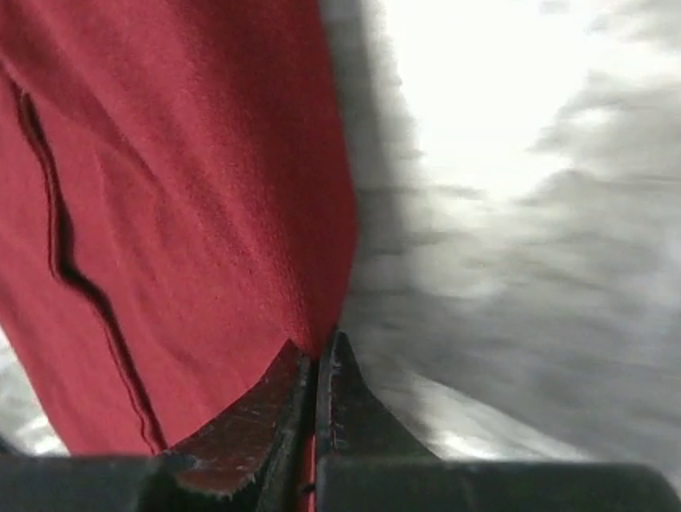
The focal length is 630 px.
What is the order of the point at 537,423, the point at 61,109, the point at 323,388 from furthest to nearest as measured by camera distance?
the point at 61,109 > the point at 537,423 > the point at 323,388

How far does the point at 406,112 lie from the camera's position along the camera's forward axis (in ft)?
0.359

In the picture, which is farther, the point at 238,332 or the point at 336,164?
the point at 238,332

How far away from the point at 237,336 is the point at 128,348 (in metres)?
0.079

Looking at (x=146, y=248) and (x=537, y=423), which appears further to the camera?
(x=146, y=248)

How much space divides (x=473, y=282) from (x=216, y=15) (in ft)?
0.220

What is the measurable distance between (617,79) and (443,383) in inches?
3.07

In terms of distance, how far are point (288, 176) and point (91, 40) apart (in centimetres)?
6.0

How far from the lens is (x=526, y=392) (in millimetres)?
127

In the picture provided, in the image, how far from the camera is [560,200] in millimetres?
100

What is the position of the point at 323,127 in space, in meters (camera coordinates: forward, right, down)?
(0.116, -0.003, -0.024)

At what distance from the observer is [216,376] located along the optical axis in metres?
0.188

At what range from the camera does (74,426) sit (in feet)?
1.069

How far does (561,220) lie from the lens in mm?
102

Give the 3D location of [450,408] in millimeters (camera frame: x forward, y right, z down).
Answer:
(144, 25, 35)

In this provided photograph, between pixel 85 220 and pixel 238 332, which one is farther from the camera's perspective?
pixel 85 220

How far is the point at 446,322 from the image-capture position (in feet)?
0.428

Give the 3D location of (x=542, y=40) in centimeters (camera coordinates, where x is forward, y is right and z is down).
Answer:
(8.9, 2.9, -3.0)

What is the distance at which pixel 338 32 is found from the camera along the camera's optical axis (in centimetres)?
11.0

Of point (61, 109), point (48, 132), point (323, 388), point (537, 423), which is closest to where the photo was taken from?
point (323, 388)

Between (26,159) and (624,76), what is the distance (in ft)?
0.596

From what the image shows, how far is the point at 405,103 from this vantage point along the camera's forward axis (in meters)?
0.109
